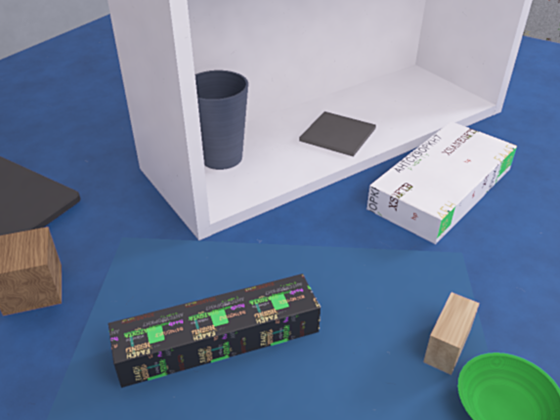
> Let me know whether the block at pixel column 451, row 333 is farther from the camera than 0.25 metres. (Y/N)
Y
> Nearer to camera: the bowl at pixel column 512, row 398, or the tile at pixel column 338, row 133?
The bowl is closest.
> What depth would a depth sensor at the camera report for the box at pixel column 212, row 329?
Close to 0.492 metres.
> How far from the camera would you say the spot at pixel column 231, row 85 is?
Roughly 0.701 metres.
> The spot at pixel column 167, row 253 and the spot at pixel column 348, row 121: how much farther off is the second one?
About 0.173 metres.
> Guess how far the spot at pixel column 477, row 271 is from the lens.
I'd say 0.599 metres.
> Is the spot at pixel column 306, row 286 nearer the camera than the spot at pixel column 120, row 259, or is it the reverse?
The spot at pixel column 306, row 286 is nearer.
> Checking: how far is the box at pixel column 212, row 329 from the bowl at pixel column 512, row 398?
Just about 0.260 metres.
